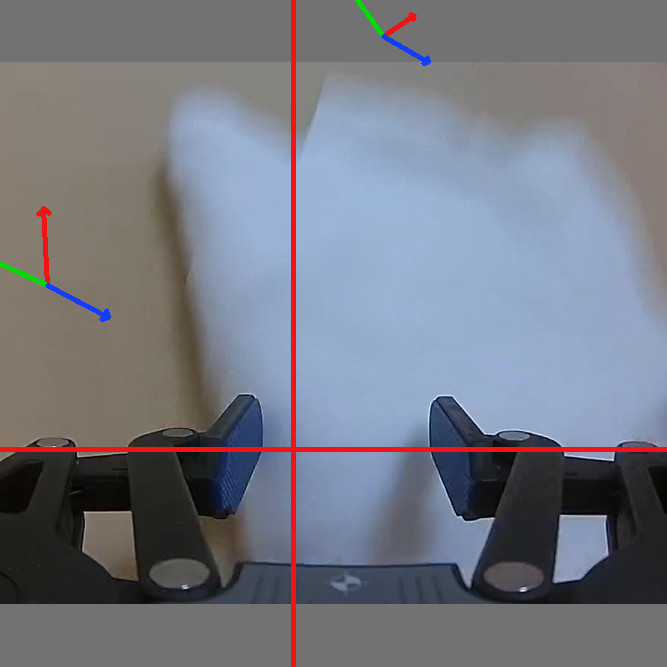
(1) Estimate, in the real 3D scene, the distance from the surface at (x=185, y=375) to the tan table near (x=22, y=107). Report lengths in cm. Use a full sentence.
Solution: Measured in 3D, the distance from the surface at (x=185, y=375) to the tan table near (x=22, y=107) is 20.6 centimeters.
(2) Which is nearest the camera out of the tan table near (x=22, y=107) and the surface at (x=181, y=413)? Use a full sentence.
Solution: Measured from the camera, the closer of the tan table near (x=22, y=107) and the surface at (x=181, y=413) is the surface at (x=181, y=413).
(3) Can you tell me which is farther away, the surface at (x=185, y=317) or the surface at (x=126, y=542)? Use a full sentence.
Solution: Looking at the surface at (x=185, y=317) and the surface at (x=126, y=542), the one further back is the surface at (x=185, y=317).
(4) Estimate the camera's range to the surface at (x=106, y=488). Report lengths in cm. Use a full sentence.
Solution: In camera coordinates, the surface at (x=106, y=488) has a depth of 9.6 centimeters.
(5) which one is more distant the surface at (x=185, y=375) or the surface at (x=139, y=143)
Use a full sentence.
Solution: Between the surface at (x=185, y=375) and the surface at (x=139, y=143), the object deeper in the scene is the surface at (x=139, y=143).
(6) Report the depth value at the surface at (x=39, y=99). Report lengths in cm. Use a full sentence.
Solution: Relative to the camera, the surface at (x=39, y=99) sits at a depth of 29.8 centimeters.
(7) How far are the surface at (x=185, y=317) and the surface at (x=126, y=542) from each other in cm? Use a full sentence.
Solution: Measured point to point, the surface at (x=185, y=317) and the surface at (x=126, y=542) are 10.9 centimeters apart.
